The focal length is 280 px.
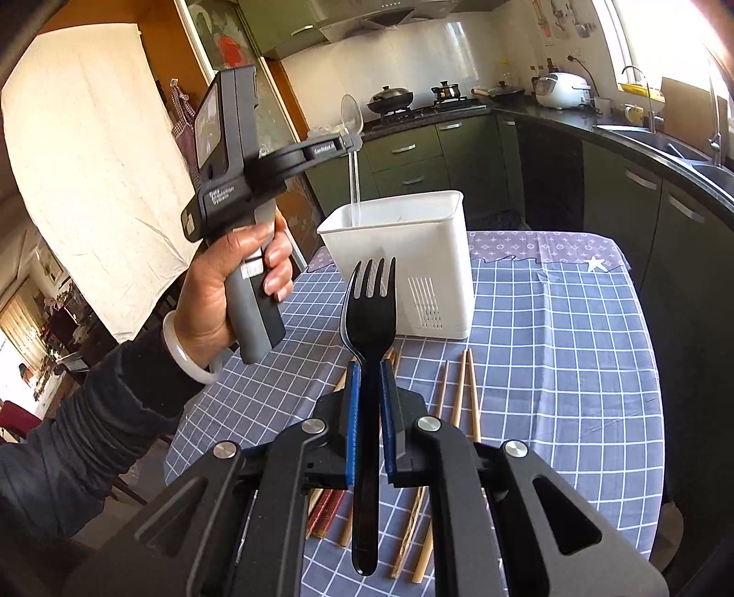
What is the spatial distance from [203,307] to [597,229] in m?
1.17

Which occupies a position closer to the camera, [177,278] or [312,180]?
[177,278]

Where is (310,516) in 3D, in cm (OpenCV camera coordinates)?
(-5.1, 20.2, 20.9)

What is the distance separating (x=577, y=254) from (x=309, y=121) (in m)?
2.18

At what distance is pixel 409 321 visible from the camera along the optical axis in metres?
0.33

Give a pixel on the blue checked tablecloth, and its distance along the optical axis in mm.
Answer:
(564, 349), 249 mm

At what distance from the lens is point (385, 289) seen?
145 mm

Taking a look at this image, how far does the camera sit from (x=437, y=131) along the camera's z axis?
1.44 m

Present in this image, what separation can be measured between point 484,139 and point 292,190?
122.3 cm

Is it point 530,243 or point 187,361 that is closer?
point 187,361

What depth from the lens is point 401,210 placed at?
0.29 meters

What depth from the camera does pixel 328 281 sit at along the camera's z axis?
1.672 ft

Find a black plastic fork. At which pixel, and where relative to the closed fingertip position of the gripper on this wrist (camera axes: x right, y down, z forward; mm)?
(369, 312), offset (1, -32, 5)

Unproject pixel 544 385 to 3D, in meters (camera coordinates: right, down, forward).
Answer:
(0.178, 0.081, 0.231)

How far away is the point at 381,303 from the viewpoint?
0.14m

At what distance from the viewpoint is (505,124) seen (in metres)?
1.22

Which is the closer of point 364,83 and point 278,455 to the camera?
point 278,455

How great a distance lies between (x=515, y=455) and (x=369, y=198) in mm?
1866

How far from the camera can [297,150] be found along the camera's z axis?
0.524 ft

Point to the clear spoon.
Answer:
(352, 115)
